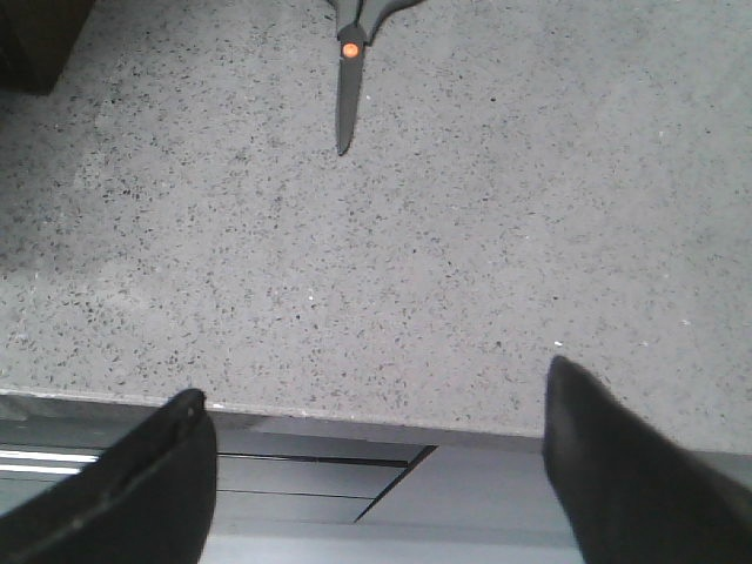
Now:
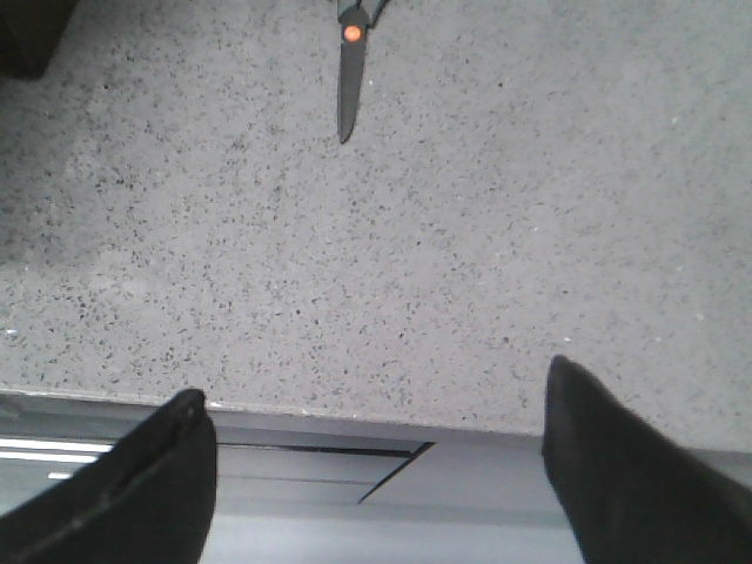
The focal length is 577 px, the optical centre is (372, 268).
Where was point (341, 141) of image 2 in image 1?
[339, 153]
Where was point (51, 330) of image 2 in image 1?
[60, 334]
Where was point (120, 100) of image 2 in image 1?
[127, 114]
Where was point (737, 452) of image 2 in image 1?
[722, 453]
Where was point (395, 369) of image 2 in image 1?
[391, 372]
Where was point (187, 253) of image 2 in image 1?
[191, 260]
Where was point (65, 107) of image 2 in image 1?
[73, 121]
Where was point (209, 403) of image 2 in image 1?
[212, 404]
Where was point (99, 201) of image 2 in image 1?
[106, 211]
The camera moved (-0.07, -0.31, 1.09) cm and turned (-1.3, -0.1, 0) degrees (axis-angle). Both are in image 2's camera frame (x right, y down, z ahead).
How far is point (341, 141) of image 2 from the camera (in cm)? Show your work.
Same point in image 1: (339, 153)
Lens distortion: small
With the camera's turn undone = (339, 153) rotated by (1.3, 0.1, 0) degrees = (340, 139)
Disparity in y = 139 - 141 = -2 px, too small to triangulate
Depth by eye ≈ 32.9 cm
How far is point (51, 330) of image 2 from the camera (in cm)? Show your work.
Same point in image 1: (60, 334)
Lens distortion: small
With the camera's turn undone = (60, 334) rotated by (1.3, 0.1, 0) degrees = (62, 321)
Disparity in x = 62 - 51 = 11 px
Pixels from centre = 62 - 372 = -310 px
Depth = (focal length * move right - pixels from centre * move ahead) / disparity = (577 * (-0.07) - (-310) * 1.09) / 11 = (-40.39 - (-337.9)) / 11 = 297.51 / 11 = 27.0 cm
